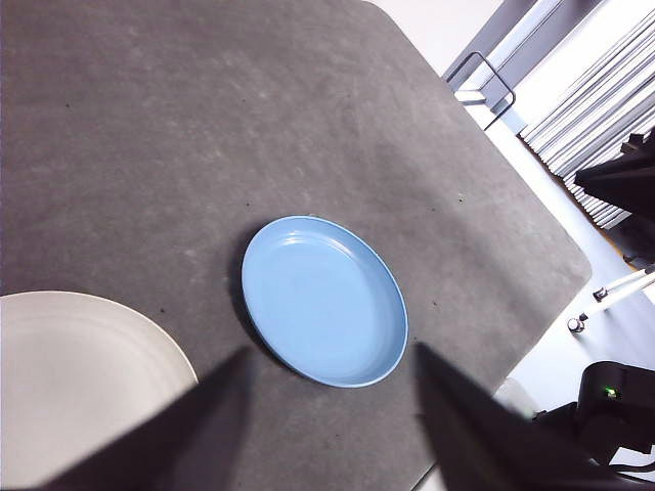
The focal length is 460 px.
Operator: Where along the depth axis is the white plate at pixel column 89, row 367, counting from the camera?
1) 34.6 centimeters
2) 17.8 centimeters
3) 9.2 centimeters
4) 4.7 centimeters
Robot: 1)
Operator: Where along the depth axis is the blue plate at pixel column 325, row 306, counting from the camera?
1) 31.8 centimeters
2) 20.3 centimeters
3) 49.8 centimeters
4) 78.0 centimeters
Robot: 3)
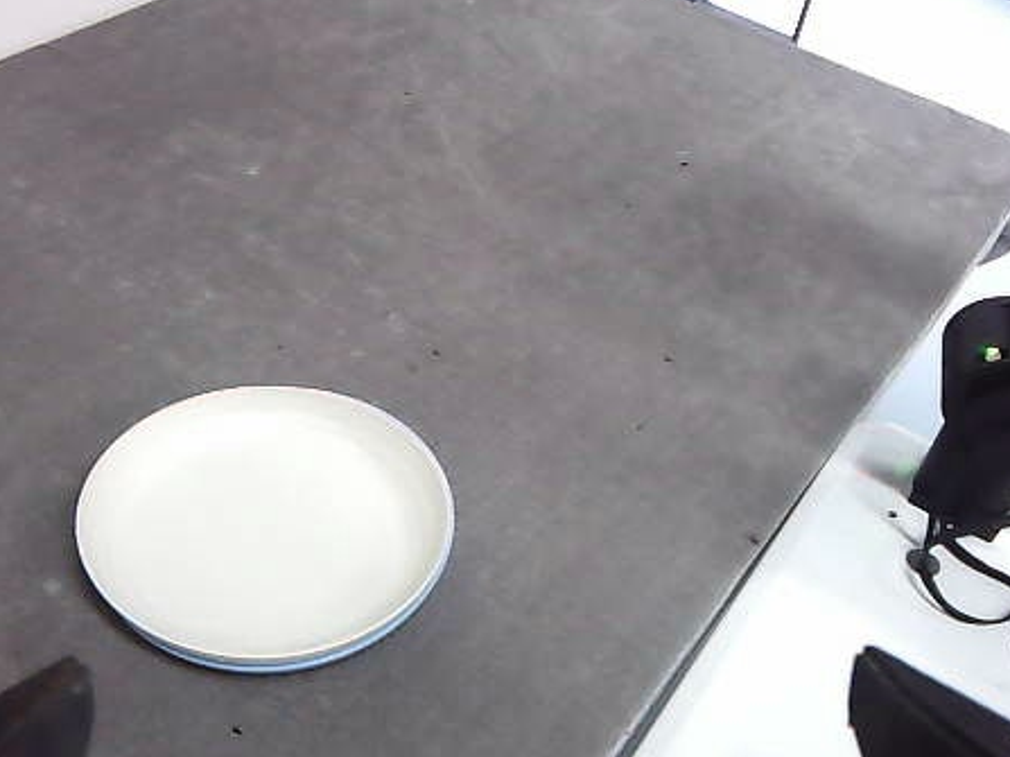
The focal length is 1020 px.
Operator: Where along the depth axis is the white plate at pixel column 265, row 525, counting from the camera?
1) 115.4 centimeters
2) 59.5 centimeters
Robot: 2)
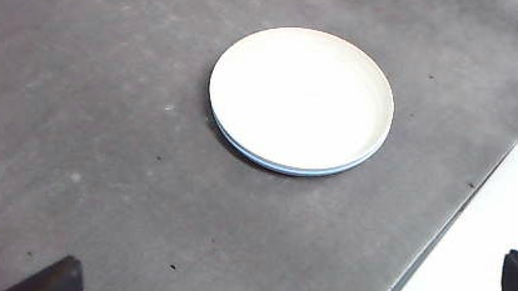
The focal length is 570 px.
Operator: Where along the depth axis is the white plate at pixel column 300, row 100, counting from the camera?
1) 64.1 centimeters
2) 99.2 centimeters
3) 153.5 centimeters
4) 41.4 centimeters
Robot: 1)
